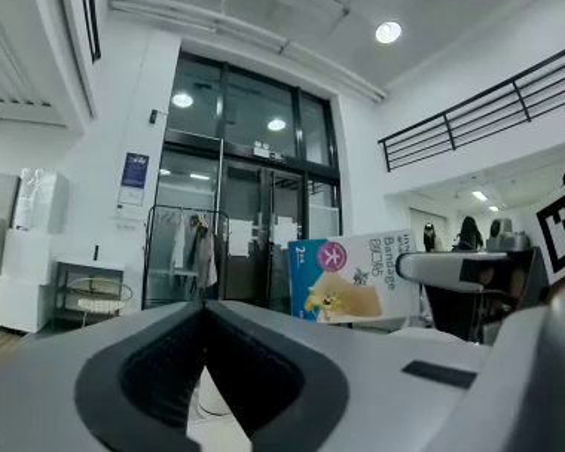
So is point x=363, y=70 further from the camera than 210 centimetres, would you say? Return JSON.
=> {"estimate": true}
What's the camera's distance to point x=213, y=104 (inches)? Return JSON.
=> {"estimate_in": 126.4}
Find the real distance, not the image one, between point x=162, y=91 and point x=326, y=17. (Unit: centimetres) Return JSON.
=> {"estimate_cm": 325.6}
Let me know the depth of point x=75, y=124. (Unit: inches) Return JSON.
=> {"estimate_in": 62.8}
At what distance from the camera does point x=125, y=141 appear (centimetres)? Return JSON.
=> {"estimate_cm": 212.7}
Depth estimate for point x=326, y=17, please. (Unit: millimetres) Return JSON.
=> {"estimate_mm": 3191}
